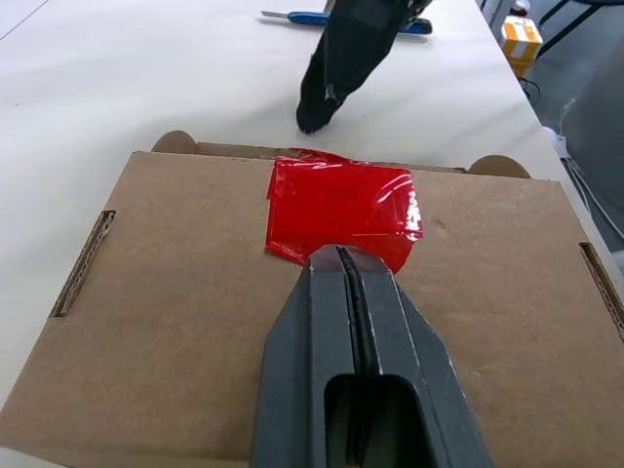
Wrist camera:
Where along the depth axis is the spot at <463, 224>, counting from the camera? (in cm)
Around 12.2 centimetres.
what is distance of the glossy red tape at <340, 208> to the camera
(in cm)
Around 11.8 centimetres.
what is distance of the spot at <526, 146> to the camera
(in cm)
Around 29.4 centimetres.
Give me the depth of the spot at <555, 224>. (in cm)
Around 12.5 centimetres.
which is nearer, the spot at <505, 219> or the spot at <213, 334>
The spot at <213, 334>.
